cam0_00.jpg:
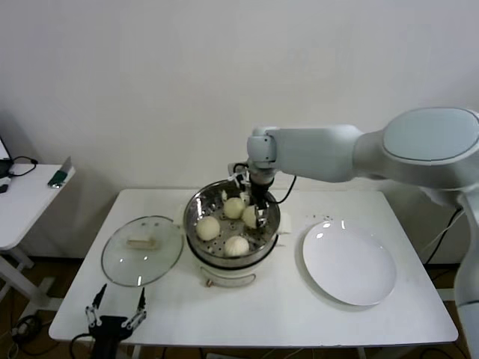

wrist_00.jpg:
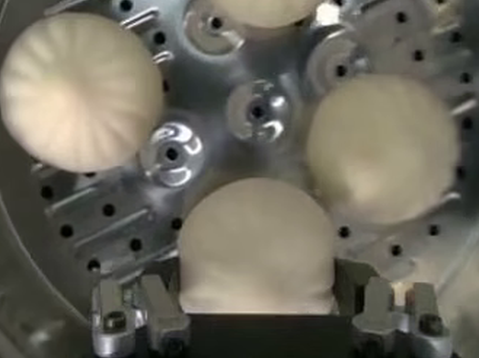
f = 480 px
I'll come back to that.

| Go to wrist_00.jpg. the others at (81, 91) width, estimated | 7 cm |
